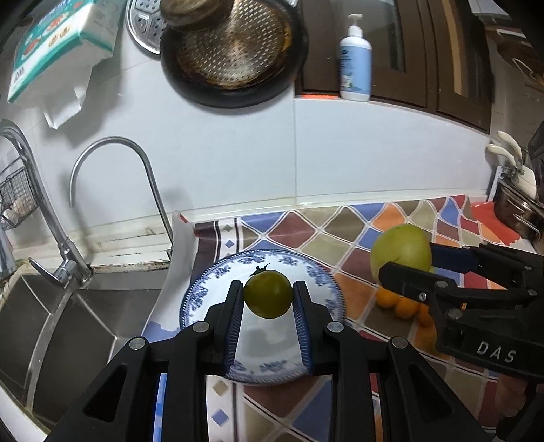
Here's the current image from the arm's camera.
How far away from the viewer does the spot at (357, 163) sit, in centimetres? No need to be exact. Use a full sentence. Relative to the camera, the spot at (357, 163) sits at a depth of 39cm.
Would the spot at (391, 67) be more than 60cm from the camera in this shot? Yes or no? No.
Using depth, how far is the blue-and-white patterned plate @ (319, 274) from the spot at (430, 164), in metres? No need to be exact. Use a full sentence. The direct distance between the blue-and-white patterned plate @ (319, 274) and the spot at (430, 164) works out to 0.39m.
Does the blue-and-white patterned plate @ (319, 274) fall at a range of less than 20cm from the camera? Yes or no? No.
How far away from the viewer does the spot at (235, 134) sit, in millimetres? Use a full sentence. The distance between the lens and the spot at (235, 134) is 338mm.
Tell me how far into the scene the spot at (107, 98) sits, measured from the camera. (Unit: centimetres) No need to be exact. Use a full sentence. The spot at (107, 98) appears at a camera distance of 25cm.
